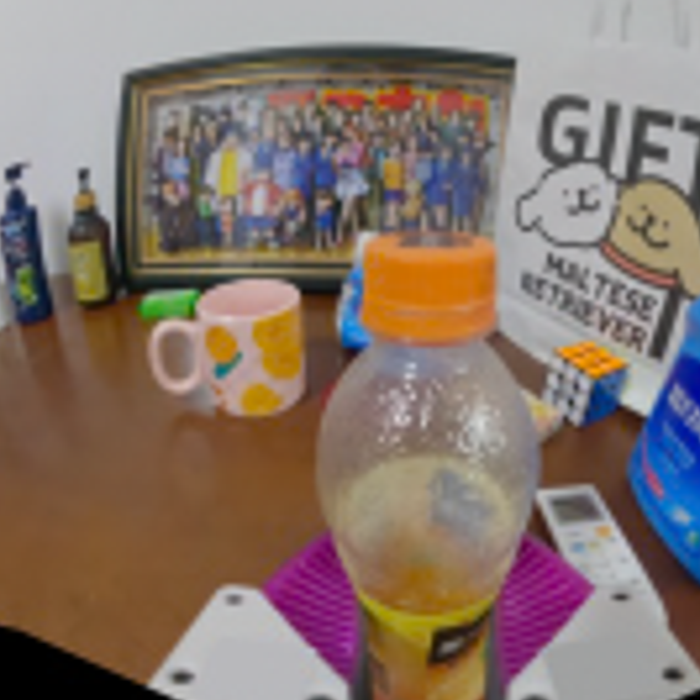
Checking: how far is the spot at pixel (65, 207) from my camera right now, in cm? 72.4 cm.
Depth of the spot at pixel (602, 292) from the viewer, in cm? The depth is 39.0 cm.
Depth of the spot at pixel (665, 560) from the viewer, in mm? Close to 234 mm.
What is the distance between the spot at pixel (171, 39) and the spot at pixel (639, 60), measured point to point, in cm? The distance is about 67.9 cm.
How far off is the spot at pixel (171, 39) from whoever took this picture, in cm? I'd say 57.9 cm.
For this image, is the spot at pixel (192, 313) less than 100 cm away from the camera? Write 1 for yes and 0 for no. 1
